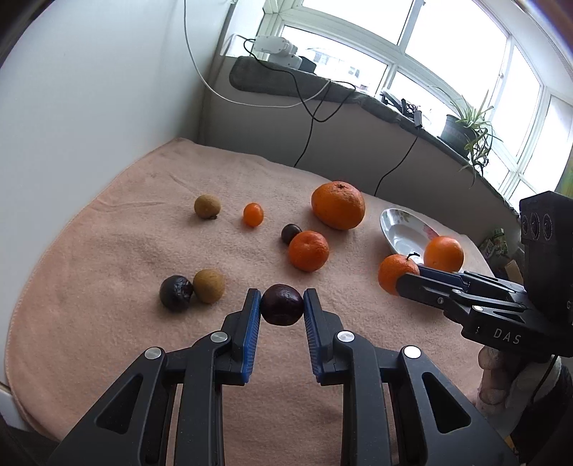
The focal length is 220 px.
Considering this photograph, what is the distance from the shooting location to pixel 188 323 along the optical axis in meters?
0.145

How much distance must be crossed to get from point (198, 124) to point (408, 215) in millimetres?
519

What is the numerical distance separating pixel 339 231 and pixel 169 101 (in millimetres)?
353

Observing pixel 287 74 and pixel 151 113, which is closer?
pixel 151 113

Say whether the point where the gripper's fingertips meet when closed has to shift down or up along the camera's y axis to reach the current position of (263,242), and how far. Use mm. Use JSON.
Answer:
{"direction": "up", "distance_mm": 31}

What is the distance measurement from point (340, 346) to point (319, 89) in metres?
0.516

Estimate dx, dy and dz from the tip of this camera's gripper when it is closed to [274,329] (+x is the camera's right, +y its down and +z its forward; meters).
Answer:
(-0.006, 0.037, 0.033)

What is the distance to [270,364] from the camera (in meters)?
0.141

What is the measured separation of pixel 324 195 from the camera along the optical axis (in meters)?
0.273

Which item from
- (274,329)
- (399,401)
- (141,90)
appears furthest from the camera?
(141,90)

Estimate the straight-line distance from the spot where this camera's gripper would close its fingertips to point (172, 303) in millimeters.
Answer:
81

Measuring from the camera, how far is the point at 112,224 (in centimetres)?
18.2

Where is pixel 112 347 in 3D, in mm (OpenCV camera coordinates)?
(-119, 77, 106)

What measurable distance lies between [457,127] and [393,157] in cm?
31.4

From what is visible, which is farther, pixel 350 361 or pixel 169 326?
pixel 169 326

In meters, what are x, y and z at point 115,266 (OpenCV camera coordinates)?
(-0.148, 0.024, 0.153)

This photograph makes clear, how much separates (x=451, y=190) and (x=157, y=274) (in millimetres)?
793

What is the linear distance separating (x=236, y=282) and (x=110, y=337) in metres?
0.118

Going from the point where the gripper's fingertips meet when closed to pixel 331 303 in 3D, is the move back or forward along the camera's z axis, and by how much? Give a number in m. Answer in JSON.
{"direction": "forward", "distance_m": 0.068}

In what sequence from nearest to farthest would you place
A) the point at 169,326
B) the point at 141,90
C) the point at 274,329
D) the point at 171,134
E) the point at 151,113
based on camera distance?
the point at 169,326, the point at 274,329, the point at 141,90, the point at 151,113, the point at 171,134

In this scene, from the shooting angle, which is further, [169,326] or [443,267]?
[443,267]

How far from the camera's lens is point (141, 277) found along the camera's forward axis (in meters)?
0.159

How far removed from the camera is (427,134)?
46.1 cm

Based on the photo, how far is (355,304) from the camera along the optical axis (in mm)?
206

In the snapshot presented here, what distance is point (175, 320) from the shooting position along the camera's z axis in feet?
0.468

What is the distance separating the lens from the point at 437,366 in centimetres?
16.5

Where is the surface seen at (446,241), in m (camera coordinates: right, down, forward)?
(0.235, 0.005, 0.253)
